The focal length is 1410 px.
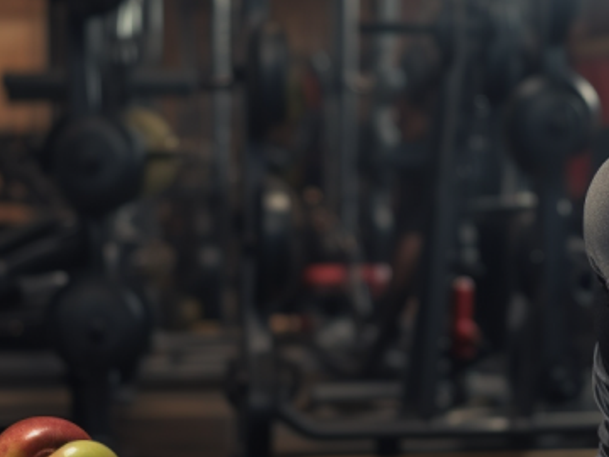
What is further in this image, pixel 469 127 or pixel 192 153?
pixel 192 153

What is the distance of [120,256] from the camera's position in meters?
5.15

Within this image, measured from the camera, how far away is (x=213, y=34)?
6457mm

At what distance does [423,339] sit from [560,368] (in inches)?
15.8

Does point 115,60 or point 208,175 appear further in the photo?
point 208,175

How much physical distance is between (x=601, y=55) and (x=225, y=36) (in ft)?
7.81

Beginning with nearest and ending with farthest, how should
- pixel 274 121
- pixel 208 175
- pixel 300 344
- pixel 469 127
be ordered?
pixel 274 121
pixel 469 127
pixel 300 344
pixel 208 175

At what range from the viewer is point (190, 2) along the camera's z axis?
7.87 metres

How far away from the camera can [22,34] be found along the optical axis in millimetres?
13233

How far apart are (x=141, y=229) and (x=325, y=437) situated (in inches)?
119

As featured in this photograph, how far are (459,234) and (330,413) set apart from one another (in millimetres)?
842

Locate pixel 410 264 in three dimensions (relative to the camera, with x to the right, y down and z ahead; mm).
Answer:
(359, 123, 4767)

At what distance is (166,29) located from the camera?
1276cm

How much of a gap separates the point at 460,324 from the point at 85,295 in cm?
135

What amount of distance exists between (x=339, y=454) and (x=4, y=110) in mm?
9466

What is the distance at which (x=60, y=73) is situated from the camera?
507 cm

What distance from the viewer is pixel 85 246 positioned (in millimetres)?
4029

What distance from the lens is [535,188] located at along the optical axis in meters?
3.92

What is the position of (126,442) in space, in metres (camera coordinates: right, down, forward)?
(-0.51, 0.62, 4.18)

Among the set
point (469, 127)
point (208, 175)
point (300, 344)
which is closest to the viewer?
point (469, 127)

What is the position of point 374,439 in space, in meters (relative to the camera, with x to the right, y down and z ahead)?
(0.19, 0.57, 3.84)

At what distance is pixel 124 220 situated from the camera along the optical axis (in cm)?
620

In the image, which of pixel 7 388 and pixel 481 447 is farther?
pixel 7 388
